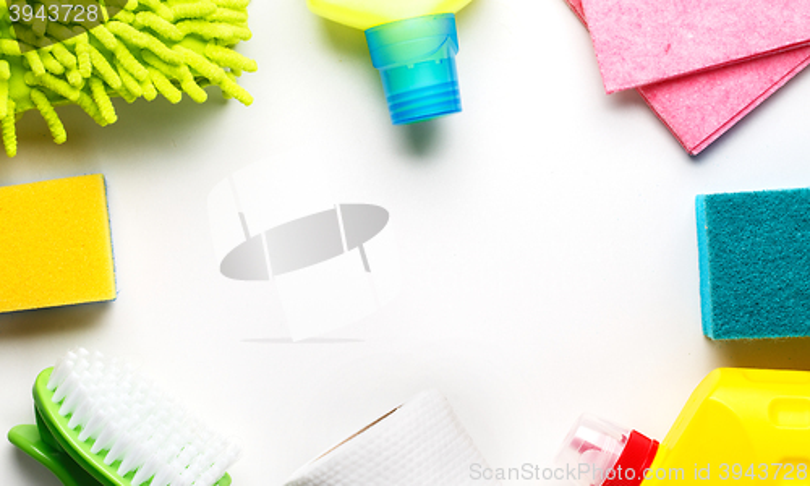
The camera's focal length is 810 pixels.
i need the depth for the blue spray nozzle
(in cm)
Answer:
Around 39.4 centimeters
How far is the blue spray nozzle at <417, 67> located from pixel <809, 229>? (in cm)
Answer:
Around 20.8 centimeters
Could you check if pixel <423, 68> is closer to the camera than 53 centimeters?
Answer:
Yep
